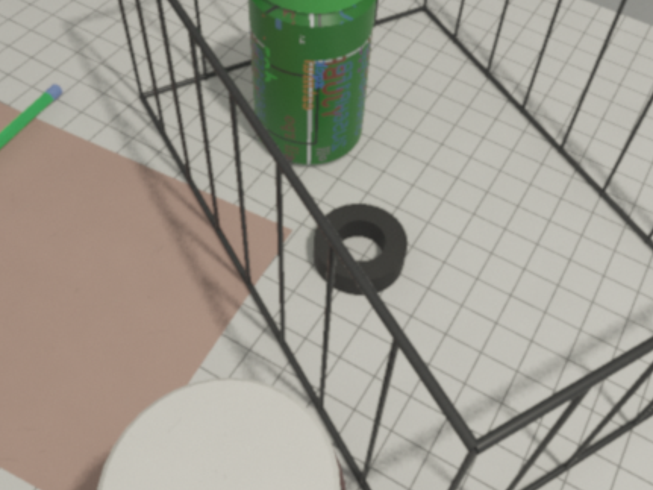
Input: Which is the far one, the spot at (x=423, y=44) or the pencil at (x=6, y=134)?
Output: The spot at (x=423, y=44)
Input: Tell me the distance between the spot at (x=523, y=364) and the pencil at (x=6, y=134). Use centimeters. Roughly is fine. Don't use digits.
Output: Thirty-nine centimetres
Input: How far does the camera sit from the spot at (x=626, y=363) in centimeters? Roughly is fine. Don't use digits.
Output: Twenty-five centimetres
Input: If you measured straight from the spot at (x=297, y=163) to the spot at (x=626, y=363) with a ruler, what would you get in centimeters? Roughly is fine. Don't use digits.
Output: Thirty-one centimetres
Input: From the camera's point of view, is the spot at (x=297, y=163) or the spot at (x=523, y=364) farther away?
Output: The spot at (x=297, y=163)
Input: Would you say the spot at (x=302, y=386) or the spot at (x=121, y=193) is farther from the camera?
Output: The spot at (x=121, y=193)
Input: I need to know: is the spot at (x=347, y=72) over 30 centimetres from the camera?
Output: Yes
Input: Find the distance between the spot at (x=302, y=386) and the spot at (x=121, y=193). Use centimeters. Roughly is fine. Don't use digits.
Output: Nineteen centimetres
